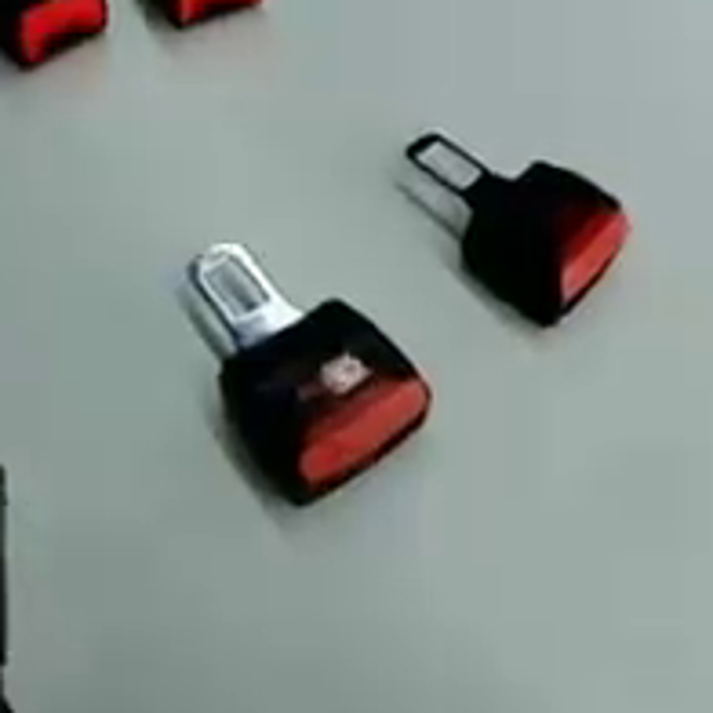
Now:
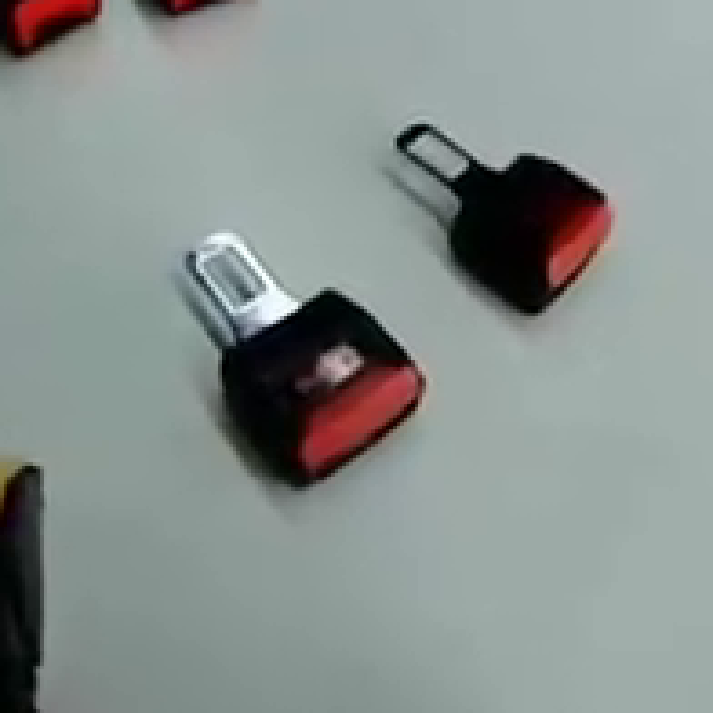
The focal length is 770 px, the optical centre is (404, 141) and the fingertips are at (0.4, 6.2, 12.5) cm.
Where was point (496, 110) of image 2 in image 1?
[508, 117]
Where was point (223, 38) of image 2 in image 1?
[232, 49]
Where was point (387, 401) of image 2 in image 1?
[393, 414]
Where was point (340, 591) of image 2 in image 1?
[347, 609]
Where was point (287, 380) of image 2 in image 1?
[289, 390]
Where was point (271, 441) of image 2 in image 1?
[272, 455]
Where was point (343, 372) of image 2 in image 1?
[347, 383]
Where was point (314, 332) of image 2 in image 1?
[317, 342]
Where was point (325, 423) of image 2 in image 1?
[328, 435]
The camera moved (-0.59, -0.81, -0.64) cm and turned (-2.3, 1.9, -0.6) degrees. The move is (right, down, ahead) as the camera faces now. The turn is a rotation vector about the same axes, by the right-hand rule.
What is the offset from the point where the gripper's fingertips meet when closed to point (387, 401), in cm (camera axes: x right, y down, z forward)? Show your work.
Same point in image 1: (393, 414)
Lens distortion: small
Without the rotation = (393, 414) rotated by (2.3, -1.9, 0.6) degrees = (365, 380)
Disparity in x = 365 - 387 = -22 px
Pixels from centre = 365 - 404 = -39 px
Depth = (focal length × move right - pixels from centre × move ahead) / disparity = (770 × (-0.59) - (-39) × (-0.64)) / (-22) = (-454.3 - 24.96) / (-22) = -479.26 / (-22) = 21.8 cm
Right of the camera ≈ -0.5 cm
Down from the camera ≈ 7.7 cm
Offset = (right, down, depth) - fingertips = (-0.5, 7.7, 21.8) - (0.4, 6.2, 12.5) = (-0.9, 1.5, 9.3) cm
Between the fingers? no
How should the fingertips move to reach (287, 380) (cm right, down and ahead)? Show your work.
Same point in image 1: (289, 390)
Lens distortion: small
Without the rotation = (289, 390) rotated by (2.3, -1.9, 0.6) degrees = (262, 356)
Disparity in x = 262 - 287 = -25 px
Pixels from centre = 262 - 404 = -142 px
Depth = (focal length × move right - pixels from centre × move ahead) / disparity = (770 × (-0.59) - (-142) × (-0.64)) / (-25) = (-454.3 - 90.88) / (-25) = -545.18 / (-25) = 21.8 cm
Right of the camera ≈ -3.4 cm
Down from the camera ≈ 7.1 cm
Offset = (right, down, depth) - fingertips = (-3.4, 7.1, 21.8) - (0.4, 6.2, 12.5) = (-3.8, 0.9, 9.3) cm
Between the fingers? no
